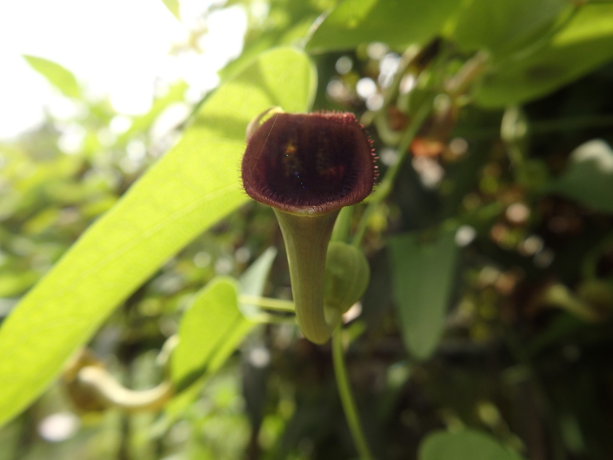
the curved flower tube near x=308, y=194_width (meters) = 0.02
